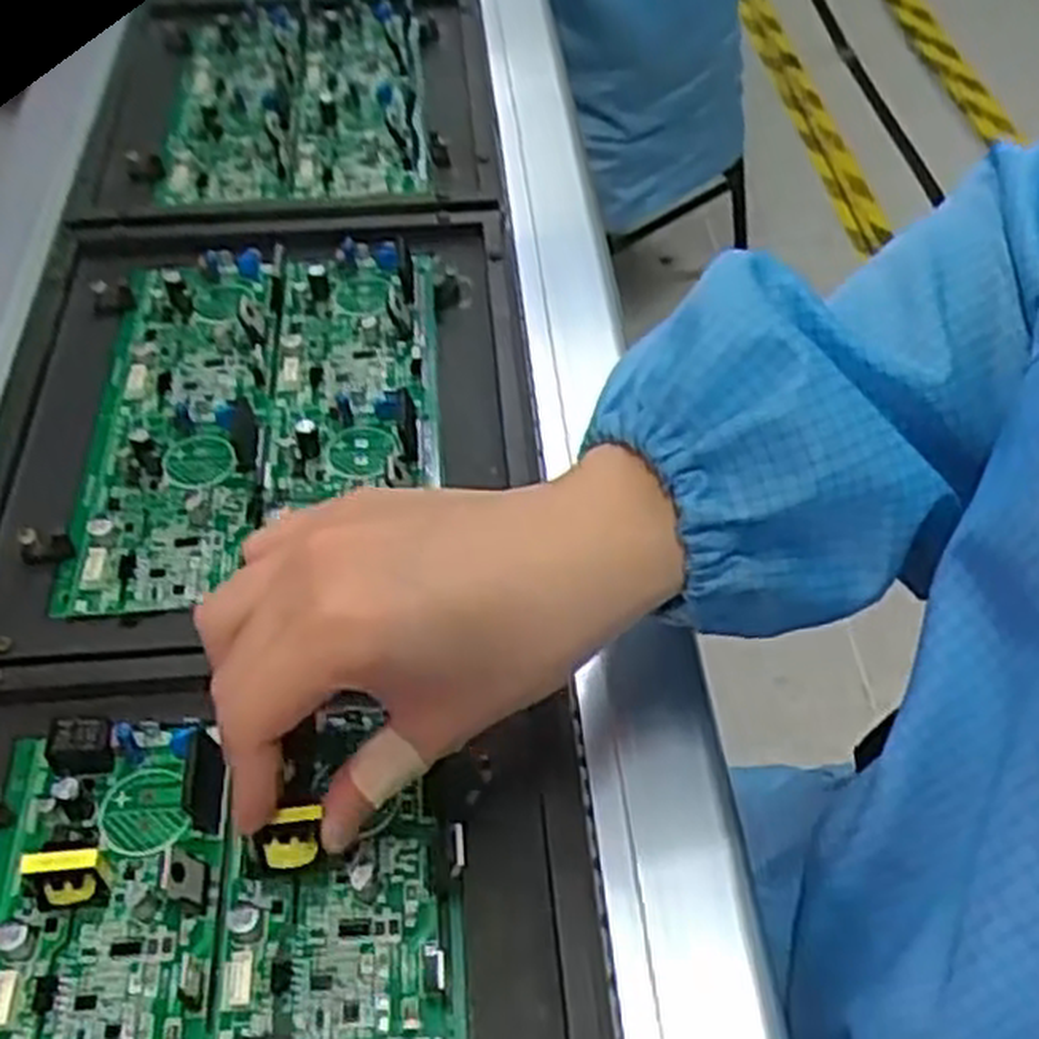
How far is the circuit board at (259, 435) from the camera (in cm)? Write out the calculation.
Endpoints: (88, 459), (440, 457)
Physical size: about 15.9 cm
Apparent size = sqrt((440 - 88)^2 + (459 - 457)^2) = 352 px
Focal length: about 1100 px
Distance = focal length * physical size / apparent size = 1100 * 15.9 / 352 = 49.7 cm
